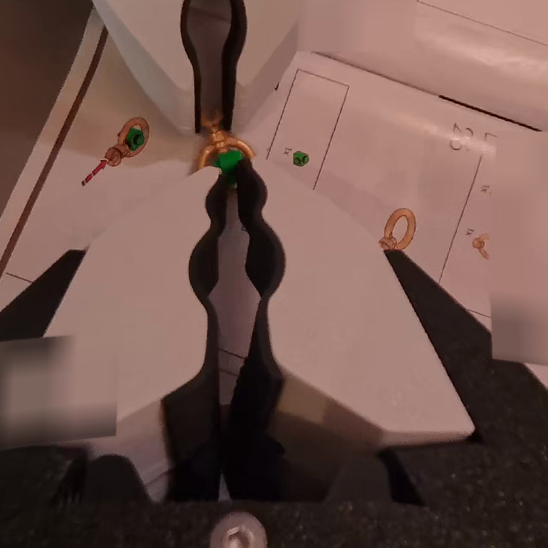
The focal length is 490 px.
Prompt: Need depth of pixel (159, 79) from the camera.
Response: around 0.122 m

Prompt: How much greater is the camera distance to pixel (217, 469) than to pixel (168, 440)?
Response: around 0.069 m

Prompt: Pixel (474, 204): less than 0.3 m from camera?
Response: yes

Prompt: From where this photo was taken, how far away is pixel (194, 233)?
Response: around 0.098 m

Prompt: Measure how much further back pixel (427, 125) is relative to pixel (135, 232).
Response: around 0.059 m

